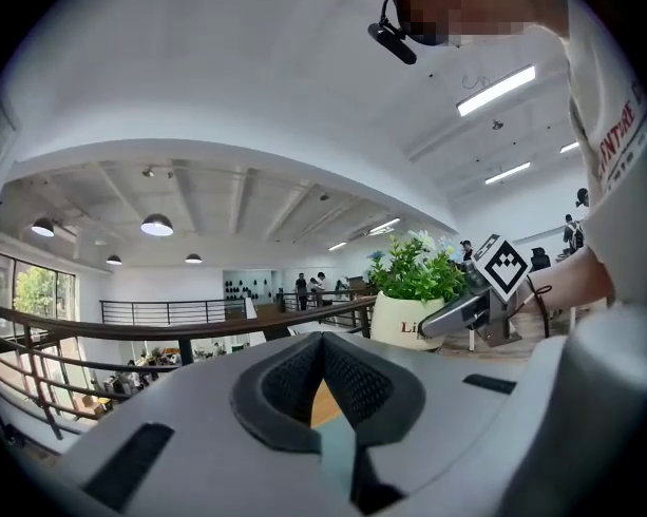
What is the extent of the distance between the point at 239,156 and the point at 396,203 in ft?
6.386

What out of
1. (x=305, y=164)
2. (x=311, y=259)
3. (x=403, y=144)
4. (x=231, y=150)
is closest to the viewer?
(x=231, y=150)

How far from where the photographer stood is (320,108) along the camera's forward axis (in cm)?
154.2

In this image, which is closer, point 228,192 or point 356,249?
point 228,192

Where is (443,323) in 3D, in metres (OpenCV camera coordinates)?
(0.156, 0.085, 0.170)

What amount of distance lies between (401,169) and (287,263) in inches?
191.49

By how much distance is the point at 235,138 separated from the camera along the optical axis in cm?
91.1

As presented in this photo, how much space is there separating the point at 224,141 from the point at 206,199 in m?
3.828

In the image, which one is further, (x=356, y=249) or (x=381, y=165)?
(x=356, y=249)

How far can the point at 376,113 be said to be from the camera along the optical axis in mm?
1951

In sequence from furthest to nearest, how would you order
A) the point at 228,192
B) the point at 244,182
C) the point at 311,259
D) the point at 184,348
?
the point at 311,259, the point at 228,192, the point at 244,182, the point at 184,348

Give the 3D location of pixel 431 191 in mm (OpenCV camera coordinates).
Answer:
(2493, -1545, 3122)

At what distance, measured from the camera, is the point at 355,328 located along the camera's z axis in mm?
1245

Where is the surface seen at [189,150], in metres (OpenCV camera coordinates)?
(-0.945, -0.763, 0.788)

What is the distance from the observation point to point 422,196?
266.7 cm

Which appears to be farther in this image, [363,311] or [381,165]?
[381,165]

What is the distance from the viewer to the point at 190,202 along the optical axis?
3473 millimetres

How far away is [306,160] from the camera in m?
1.219

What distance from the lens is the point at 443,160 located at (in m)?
2.810

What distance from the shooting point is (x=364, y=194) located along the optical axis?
5.779 feet

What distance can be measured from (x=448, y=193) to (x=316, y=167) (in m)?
5.071

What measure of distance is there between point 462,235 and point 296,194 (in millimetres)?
5240

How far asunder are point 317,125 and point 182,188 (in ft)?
11.795
